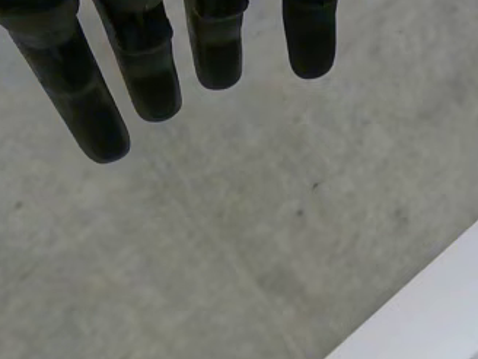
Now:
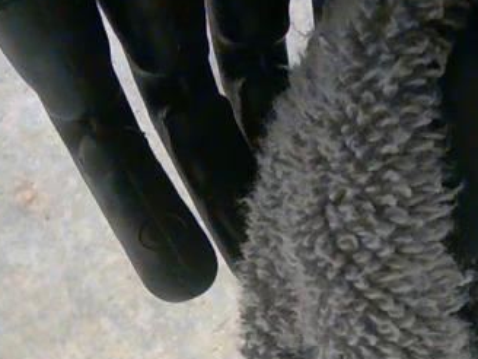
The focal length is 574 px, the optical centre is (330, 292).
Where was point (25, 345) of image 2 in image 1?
out of view
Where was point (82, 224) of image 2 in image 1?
out of view
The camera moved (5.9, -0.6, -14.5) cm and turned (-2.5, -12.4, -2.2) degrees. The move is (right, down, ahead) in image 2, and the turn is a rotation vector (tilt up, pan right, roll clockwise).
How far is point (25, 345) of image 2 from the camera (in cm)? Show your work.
In image 1: out of view, so can't triangulate
Estimated depth: about 69.2 cm
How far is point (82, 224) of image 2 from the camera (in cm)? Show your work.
In image 1: out of view, so can't triangulate
Estimated depth: about 70.3 cm
